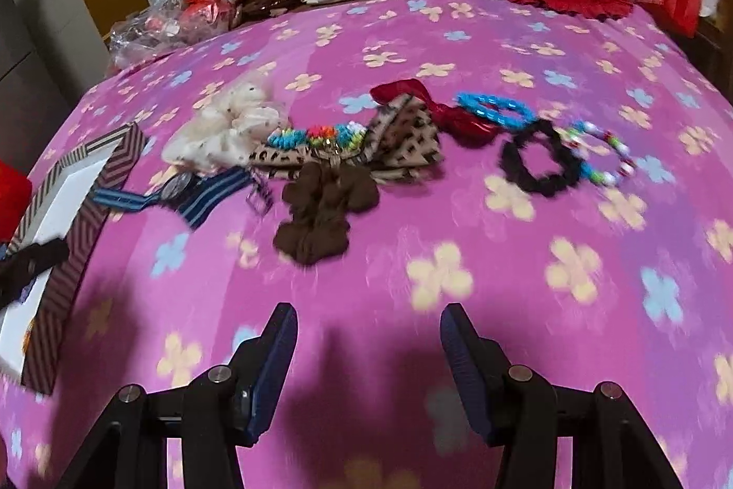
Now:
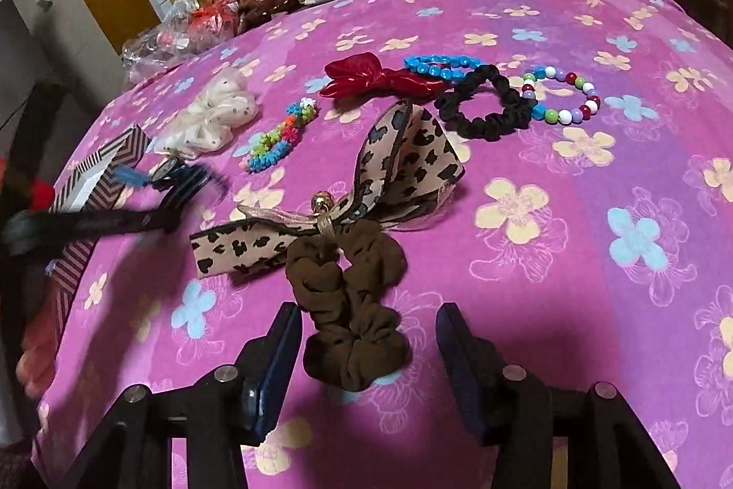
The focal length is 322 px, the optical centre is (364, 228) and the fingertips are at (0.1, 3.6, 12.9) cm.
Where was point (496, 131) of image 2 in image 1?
[553, 188]
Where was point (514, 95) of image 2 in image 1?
[567, 153]
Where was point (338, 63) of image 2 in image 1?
[386, 88]
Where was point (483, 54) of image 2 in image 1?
[523, 96]
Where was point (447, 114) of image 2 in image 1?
[510, 166]
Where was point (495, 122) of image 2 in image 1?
[555, 180]
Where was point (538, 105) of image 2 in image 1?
[584, 164]
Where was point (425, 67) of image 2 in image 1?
[483, 110]
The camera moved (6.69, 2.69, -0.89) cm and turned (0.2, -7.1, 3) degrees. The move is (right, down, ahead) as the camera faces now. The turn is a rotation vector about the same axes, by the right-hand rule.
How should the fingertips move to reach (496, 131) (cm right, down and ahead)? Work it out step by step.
Same point in image 1: (553, 188)
Lens distortion: too large to triangulate
Depth by eye ~ 17.8 cm
Right of the camera ~ 8.1 cm
Down from the camera ~ -6.0 cm
From the fingertips = (right, down, depth) - fingertips = (8.1, -6.0, 17.8) - (0.1, 3.6, 12.9) = (8.0, -9.6, 4.9) cm
If I closed now, would that point be between the fingertips? no
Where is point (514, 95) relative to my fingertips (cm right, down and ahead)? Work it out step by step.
Same point in image 1: (567, 153)
Lens distortion: too large to triangulate
Depth by eye ~ 18.5 cm
Right of the camera ~ 10.1 cm
Down from the camera ~ -8.9 cm
From the fingertips = (right, down, depth) - fingertips = (10.1, -8.9, 18.5) - (0.1, 3.6, 12.9) = (10.0, -12.5, 5.6) cm
If I closed now, would that point be between the fingertips? no
